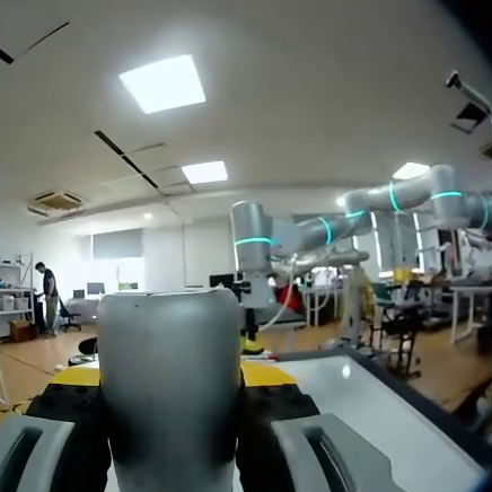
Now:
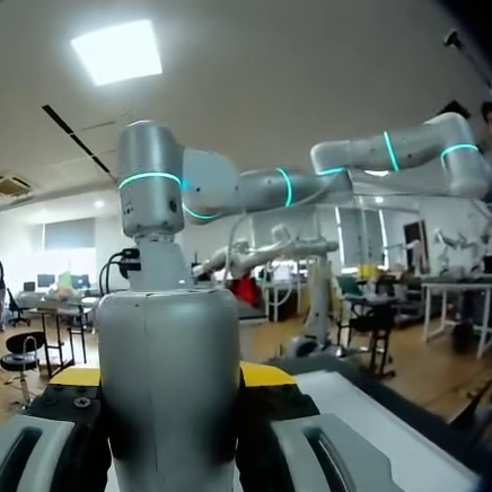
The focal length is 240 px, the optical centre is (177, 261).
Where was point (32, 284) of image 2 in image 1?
[81, 292]
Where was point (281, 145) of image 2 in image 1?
[316, 157]
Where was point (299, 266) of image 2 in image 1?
[338, 272]
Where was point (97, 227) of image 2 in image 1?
[145, 237]
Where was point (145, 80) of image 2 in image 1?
[190, 108]
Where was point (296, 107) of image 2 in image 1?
[327, 123]
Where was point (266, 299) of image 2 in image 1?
[307, 304]
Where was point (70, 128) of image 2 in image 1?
[121, 150]
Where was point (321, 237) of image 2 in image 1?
[353, 248]
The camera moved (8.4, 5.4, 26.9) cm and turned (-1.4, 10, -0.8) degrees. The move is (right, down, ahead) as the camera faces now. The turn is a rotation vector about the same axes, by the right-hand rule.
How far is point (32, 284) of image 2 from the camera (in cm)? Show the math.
Same point in image 1: (81, 292)
Lens distortion: too large to triangulate
Estimated depth ≈ 458.8 cm
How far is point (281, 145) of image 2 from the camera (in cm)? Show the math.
Same point in image 1: (316, 157)
Lens distortion: too large to triangulate
Estimated depth ≈ 270.3 cm
